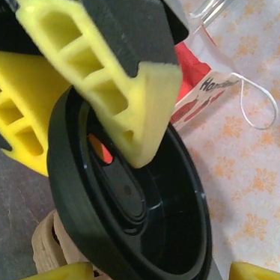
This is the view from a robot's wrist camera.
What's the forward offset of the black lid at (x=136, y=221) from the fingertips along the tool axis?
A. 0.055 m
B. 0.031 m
B
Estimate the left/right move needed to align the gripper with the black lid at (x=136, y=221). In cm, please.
Left by 1.1 cm.
